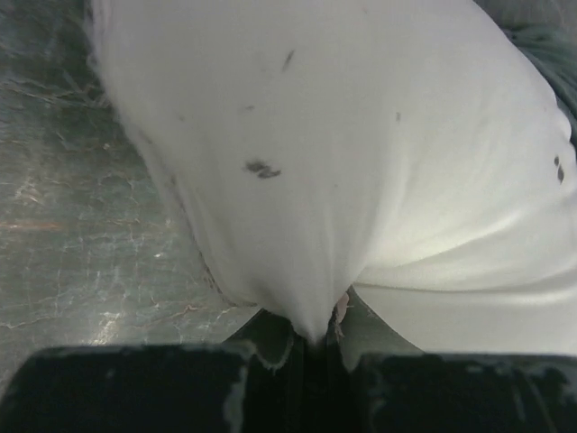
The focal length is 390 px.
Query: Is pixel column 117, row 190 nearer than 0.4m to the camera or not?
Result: yes
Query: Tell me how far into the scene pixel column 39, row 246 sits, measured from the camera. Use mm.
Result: Pixel column 39, row 246 sits about 273mm away.
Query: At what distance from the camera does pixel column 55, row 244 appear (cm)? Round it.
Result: The depth is 28cm.
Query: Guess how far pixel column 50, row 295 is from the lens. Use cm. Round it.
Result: Close to 30cm.
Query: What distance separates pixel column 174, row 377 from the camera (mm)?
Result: 32mm.
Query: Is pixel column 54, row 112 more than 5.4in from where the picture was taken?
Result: yes
